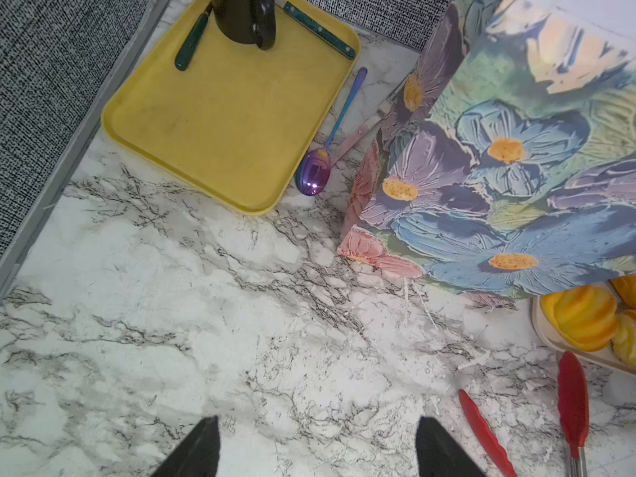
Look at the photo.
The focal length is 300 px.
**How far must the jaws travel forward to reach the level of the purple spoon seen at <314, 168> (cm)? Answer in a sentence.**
The fingertips would draw level with the purple spoon seen at <314, 168> after a forward move of 30.7 cm.

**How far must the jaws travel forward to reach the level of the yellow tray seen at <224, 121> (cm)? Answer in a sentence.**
The fingertips would draw level with the yellow tray seen at <224, 121> after a forward move of 34.2 cm.

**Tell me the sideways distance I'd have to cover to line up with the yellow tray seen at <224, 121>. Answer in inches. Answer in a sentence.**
The horizontal offset in the image from the tool tip to the yellow tray seen at <224, 121> is 4.3 in to the left.

